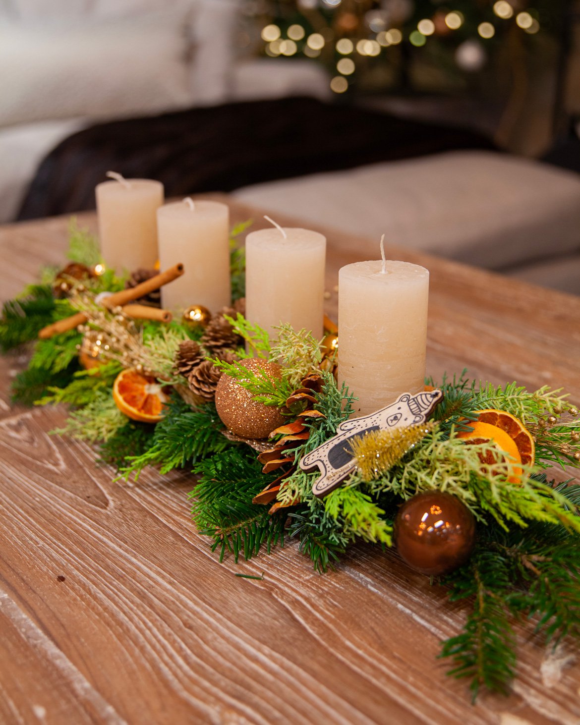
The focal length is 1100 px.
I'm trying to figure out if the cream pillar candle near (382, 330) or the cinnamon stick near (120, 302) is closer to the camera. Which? the cream pillar candle
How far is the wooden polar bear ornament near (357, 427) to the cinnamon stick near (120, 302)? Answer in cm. 34.4 centimetres
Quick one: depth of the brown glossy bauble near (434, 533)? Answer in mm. 744 millimetres
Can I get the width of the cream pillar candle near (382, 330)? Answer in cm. 6.6 centimetres
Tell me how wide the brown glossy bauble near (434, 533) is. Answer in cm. 5.7 centimetres
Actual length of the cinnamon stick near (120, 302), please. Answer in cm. 15.0 centimetres
